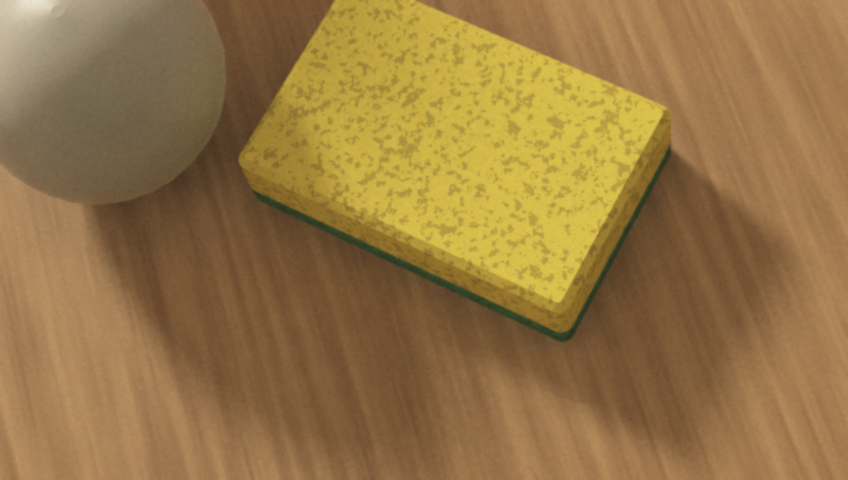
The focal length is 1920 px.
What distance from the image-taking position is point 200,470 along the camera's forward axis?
485 millimetres

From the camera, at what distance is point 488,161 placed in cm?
48.2

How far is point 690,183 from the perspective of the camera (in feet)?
1.637

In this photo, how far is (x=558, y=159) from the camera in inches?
18.89

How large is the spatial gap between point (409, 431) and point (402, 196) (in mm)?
59

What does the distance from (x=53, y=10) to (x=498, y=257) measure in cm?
12.3

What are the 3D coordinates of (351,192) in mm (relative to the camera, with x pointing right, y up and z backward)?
(-18, 12, -483)

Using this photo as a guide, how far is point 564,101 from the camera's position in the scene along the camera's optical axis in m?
0.486

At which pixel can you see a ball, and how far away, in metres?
(106,94), 0.463 metres

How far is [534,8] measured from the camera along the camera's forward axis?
524 mm

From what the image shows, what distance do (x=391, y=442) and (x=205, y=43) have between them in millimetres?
110

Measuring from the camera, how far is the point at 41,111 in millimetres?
464

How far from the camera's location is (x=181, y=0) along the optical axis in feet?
1.570

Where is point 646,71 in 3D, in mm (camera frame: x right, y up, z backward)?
(59, 45, -513)

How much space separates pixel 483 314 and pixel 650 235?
1.88 inches

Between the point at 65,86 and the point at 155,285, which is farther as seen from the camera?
the point at 155,285

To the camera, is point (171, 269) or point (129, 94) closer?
point (129, 94)
